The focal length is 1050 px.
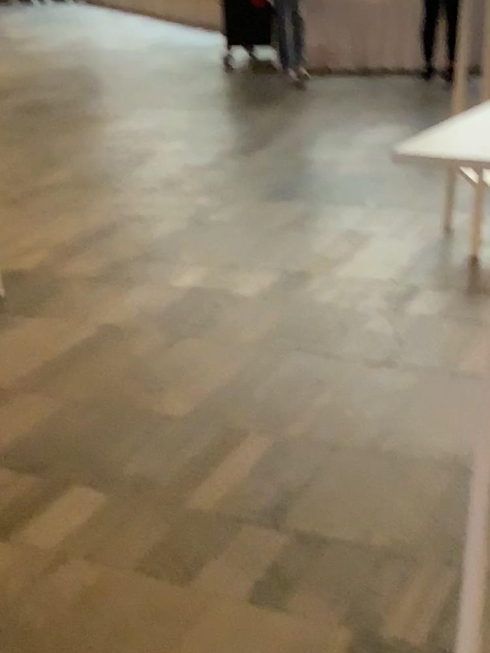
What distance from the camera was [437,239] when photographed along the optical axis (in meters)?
4.76

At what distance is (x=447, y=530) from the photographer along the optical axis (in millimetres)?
2590

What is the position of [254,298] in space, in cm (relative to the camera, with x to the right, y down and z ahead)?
(4, -11, 422)

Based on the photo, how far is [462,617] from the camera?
7.25 feet

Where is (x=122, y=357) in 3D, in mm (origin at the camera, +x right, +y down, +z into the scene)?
(-439, 112, 3748)

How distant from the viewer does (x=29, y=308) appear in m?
4.27

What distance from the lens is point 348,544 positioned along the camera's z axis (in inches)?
101

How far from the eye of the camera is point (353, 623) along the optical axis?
7.46 ft

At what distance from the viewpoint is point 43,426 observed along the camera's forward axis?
328 cm

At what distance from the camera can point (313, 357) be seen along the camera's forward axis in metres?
3.63

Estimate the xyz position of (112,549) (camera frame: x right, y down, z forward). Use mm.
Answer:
(-334, 562, 2609)

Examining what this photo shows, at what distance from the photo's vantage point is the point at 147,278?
4525 millimetres
